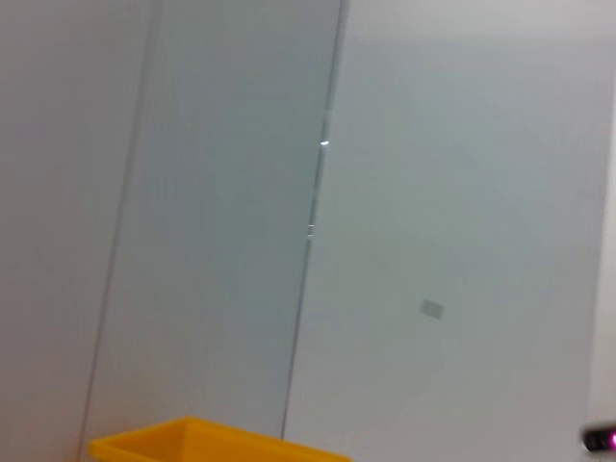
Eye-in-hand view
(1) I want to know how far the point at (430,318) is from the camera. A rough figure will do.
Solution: Roughly 842 mm from the viewpoint.
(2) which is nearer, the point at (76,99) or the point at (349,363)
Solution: The point at (76,99) is closer to the camera.
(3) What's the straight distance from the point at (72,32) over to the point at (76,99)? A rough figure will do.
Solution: Best guess: 53 mm.
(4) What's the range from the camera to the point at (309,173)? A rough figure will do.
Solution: Close to 901 mm.
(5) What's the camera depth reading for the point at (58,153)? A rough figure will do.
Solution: Close to 473 mm.
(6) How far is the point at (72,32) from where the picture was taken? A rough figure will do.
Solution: Around 474 mm.
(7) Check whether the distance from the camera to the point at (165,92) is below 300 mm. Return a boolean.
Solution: False
